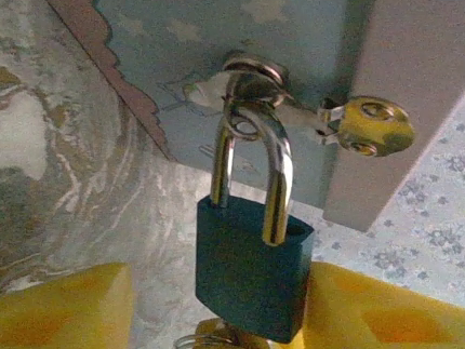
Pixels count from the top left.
The range from the camera to the blue padlock at (252,267) is 9 centimeters.
